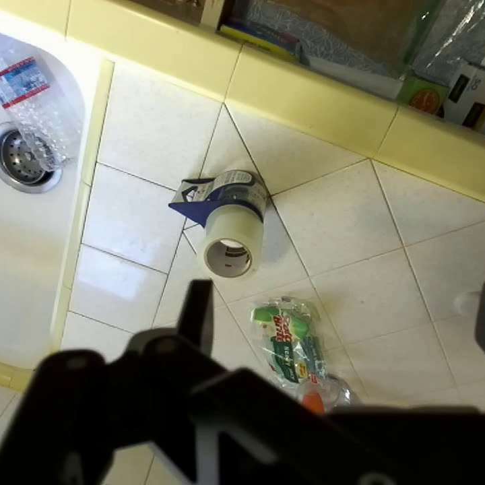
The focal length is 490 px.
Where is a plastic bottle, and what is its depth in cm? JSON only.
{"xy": [20, 79], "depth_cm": 62.0}
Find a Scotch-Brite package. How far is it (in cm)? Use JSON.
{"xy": [283, 315], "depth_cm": 57.0}
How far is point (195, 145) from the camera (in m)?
0.502
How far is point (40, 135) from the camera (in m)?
0.671
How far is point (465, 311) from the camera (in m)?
0.553
